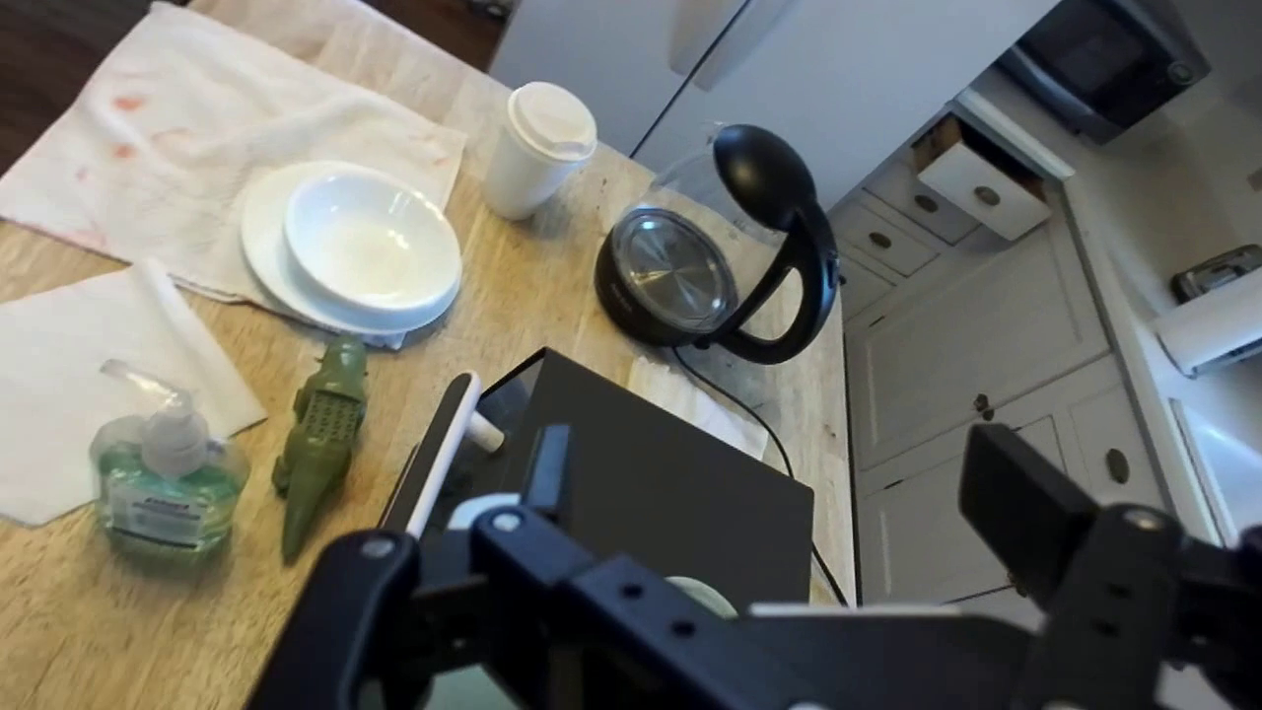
object length the cup at column 545, row 146 (metres): 0.132
the cup at column 545, row 146 breadth (metres): 0.077
distance from the cup at column 545, row 146 to the napkin at column 199, row 111 (metres): 0.284
